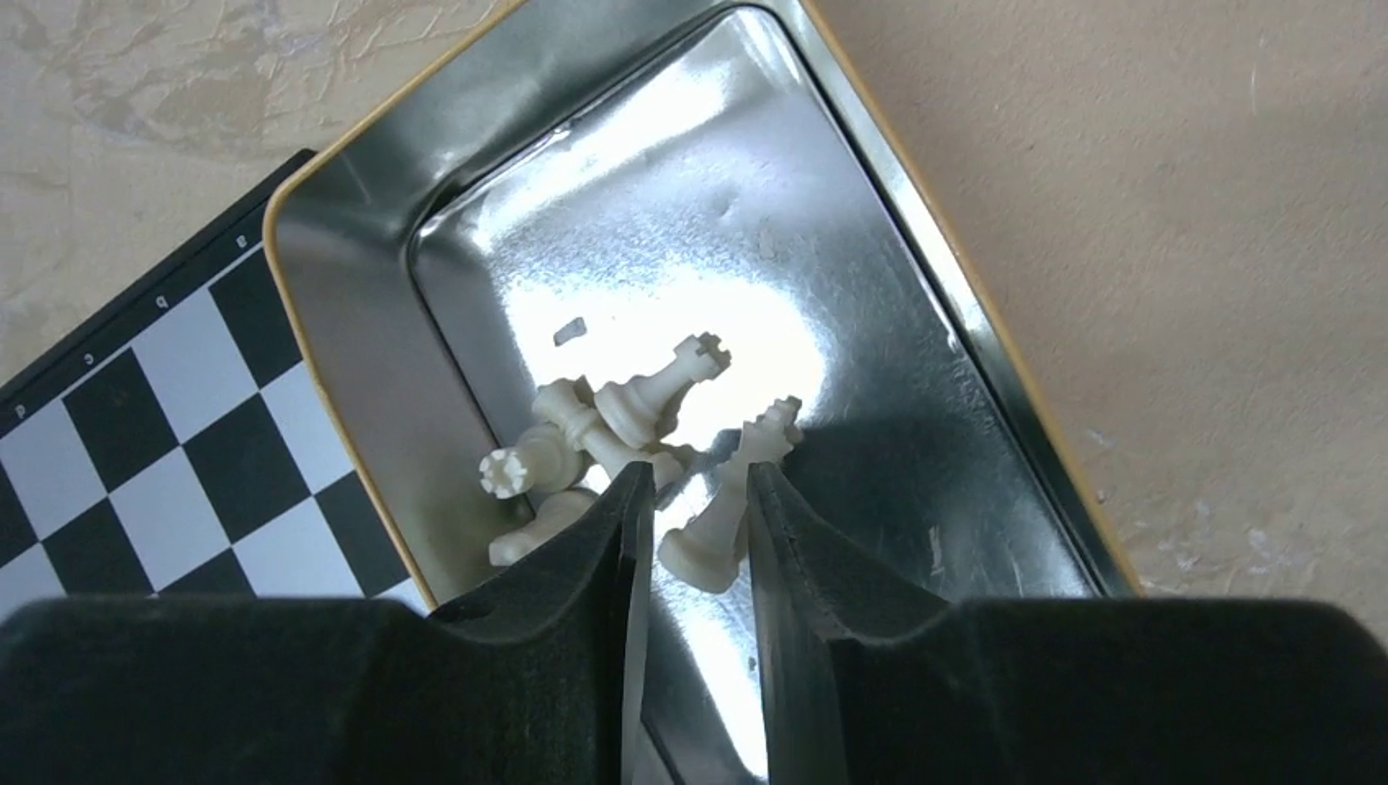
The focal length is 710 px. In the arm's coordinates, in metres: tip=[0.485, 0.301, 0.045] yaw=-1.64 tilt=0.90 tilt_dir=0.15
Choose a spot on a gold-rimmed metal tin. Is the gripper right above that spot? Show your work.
Gold-rimmed metal tin: at (884, 327)
Where the gripper would land: (723, 465)
Offset right in the picture ≈ 0.037 m
Offset up in the picture ≈ 0.032 m
Picture right, in the arm's axes = (cos(yaw), sin(yaw)) = (cos(-1.64), sin(-1.64)) = (-0.069, -0.998)
Picture up, in the arm's axes = (-sin(yaw), cos(yaw)) = (0.998, -0.069)
Move = offset right × picture right + offset up × picture up = 0.037 × (-0.069, -0.998) + 0.032 × (0.998, -0.069) = (0.029, -0.039) m
Target = tip + move = (0.485, 0.301) + (0.029, -0.039) = (0.514, 0.262) m
Length of the move = √(0.029² + (-0.039)²) = 0.049 m
Lined up (within 0.02 m)? 0.049 ≥ 0.02, so no
